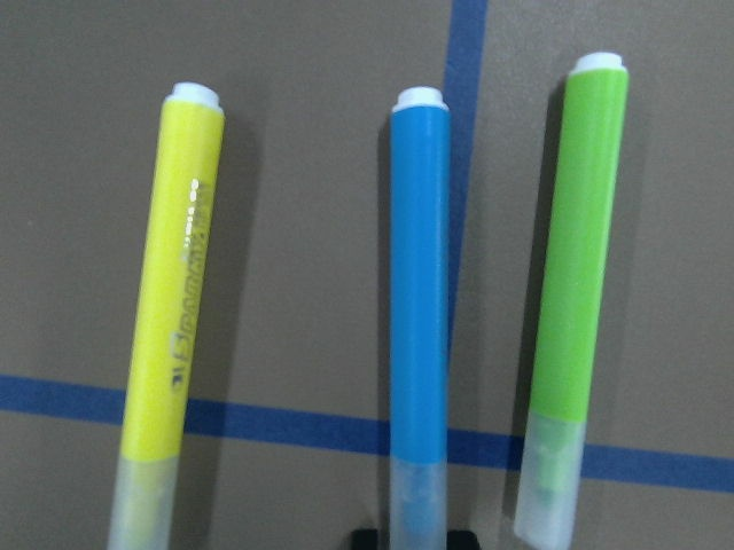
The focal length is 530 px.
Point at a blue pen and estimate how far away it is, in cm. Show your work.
Position in the image: (421, 119)
Edges: (392, 318), (447, 318)
Size in pixels = 447 - 392 = 55 px
Real size ≈ 1.4 cm
Depth = focal length · real size / size in pixels = 530 · 1.4 / 55 = 13.5 cm
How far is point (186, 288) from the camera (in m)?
0.136
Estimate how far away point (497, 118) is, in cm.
15.0
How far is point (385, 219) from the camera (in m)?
0.150
